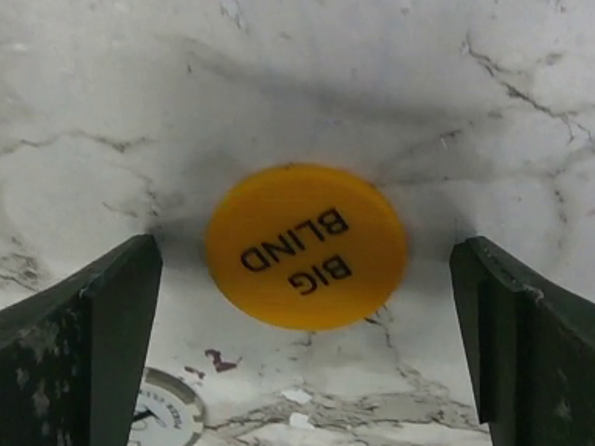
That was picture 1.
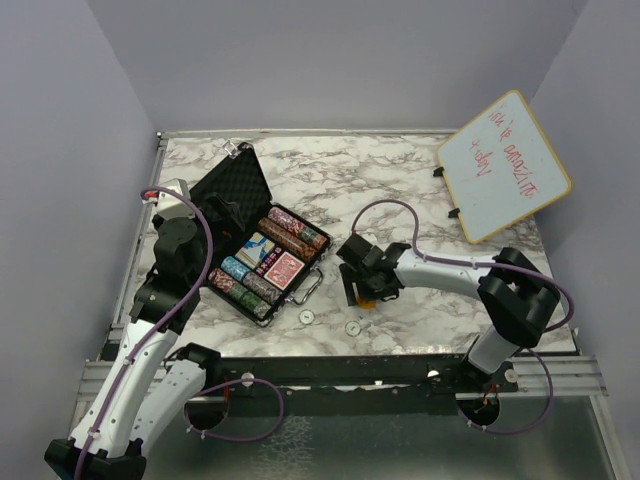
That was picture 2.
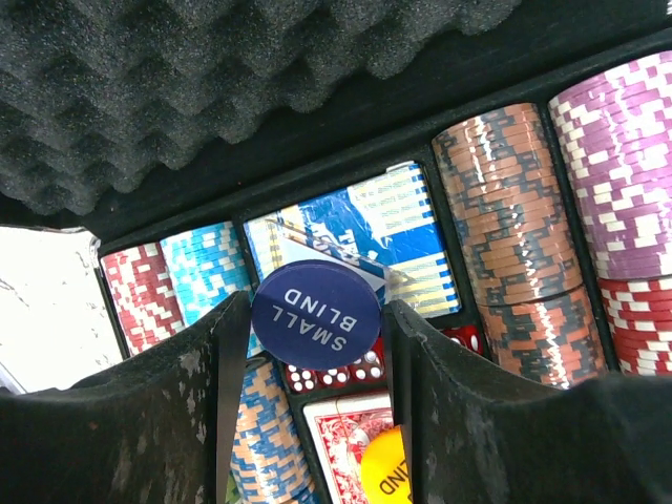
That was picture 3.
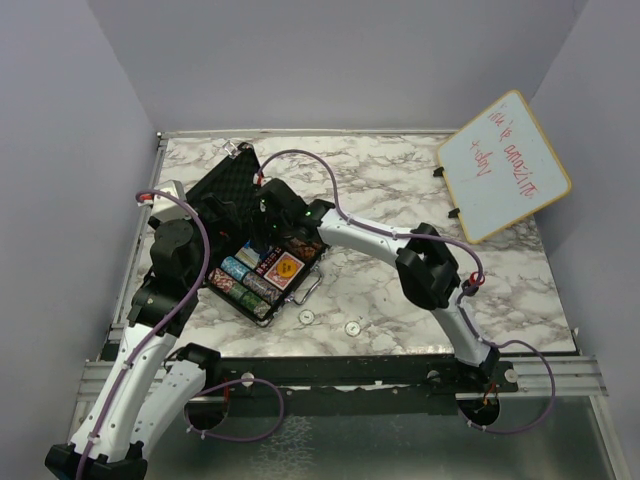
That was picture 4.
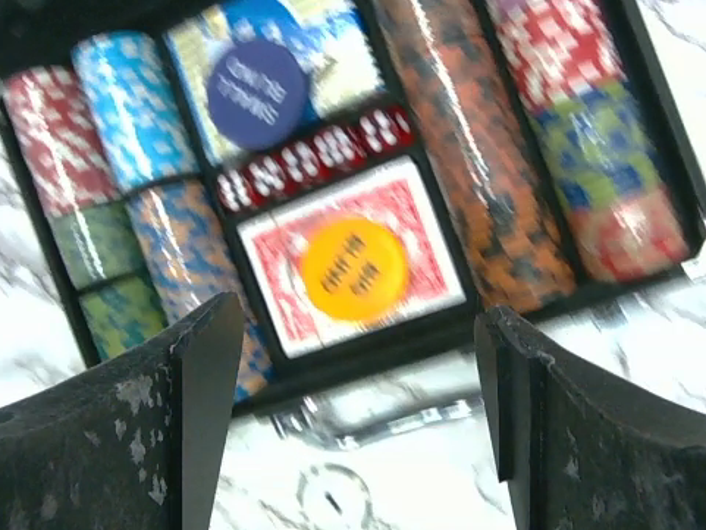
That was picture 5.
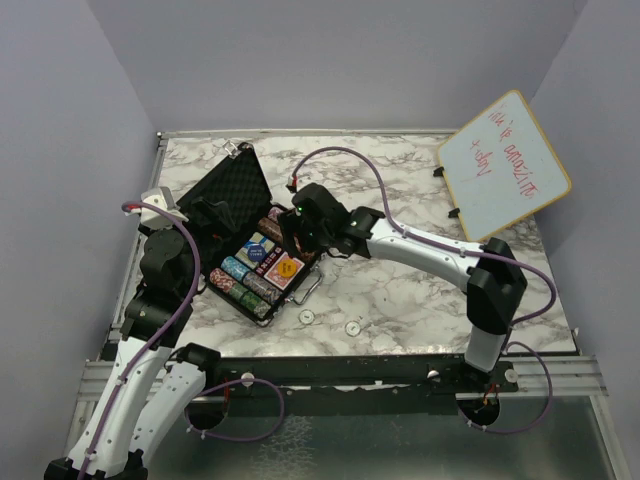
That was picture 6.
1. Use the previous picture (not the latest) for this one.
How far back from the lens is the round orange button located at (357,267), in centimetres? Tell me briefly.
Around 25.3 cm.
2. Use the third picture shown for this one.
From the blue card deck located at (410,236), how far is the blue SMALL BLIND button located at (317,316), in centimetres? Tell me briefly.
Somewhere around 5.6 cm.
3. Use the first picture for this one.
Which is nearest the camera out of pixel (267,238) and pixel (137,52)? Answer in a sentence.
Pixel (137,52) is in front.
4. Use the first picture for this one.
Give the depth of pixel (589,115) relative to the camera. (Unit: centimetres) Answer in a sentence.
Pixel (589,115) sits about 12.6 cm away.
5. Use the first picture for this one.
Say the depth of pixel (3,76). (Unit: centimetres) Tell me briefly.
Close to 13.1 cm.
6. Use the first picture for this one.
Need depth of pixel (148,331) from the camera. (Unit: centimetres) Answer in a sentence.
That's 13.7 cm.
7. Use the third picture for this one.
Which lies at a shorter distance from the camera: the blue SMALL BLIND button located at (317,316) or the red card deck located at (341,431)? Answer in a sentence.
The closer one is the blue SMALL BLIND button.
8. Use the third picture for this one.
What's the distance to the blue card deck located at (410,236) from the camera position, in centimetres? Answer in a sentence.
It's 17.4 cm away.
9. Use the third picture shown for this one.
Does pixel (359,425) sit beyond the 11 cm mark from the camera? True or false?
True
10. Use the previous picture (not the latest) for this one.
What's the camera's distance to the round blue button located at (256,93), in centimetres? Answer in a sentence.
I'd estimate 25.2 cm.
